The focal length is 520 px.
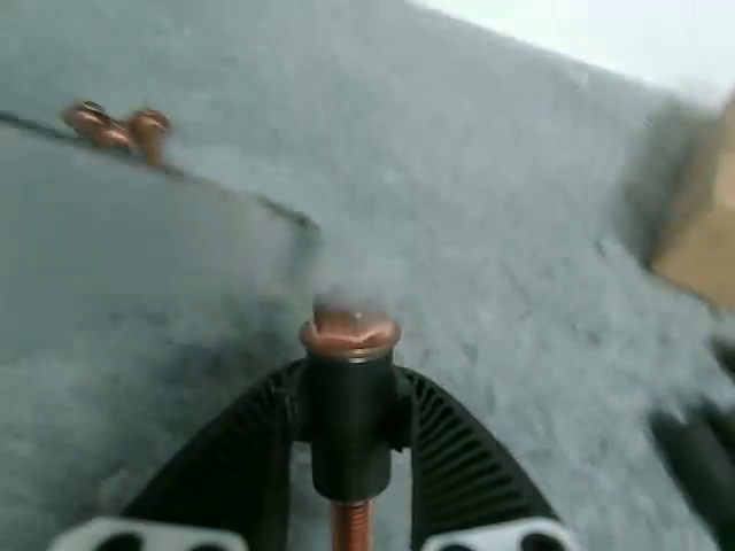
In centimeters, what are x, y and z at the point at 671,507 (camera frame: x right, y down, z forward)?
(10.4, 8.3, 18.6)

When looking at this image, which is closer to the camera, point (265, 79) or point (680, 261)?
point (680, 261)

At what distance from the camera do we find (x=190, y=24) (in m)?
0.359

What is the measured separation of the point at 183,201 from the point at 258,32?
0.593ft

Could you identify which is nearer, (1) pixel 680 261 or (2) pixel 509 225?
(1) pixel 680 261

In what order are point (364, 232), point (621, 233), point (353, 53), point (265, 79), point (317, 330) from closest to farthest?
point (317, 330), point (364, 232), point (621, 233), point (265, 79), point (353, 53)

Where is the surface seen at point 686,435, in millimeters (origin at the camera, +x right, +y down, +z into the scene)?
(119, 62, 203)

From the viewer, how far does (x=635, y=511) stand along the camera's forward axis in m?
0.183

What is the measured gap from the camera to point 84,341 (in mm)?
194

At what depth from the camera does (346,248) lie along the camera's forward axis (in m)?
0.243

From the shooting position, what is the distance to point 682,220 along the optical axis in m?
0.245

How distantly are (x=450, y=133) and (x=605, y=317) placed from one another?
0.146 metres

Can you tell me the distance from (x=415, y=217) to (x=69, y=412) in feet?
0.556

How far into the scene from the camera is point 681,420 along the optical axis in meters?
0.209

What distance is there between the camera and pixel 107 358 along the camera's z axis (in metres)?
0.190

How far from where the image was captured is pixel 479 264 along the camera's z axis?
0.249 m

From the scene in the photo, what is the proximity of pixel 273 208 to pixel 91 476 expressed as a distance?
0.137 m
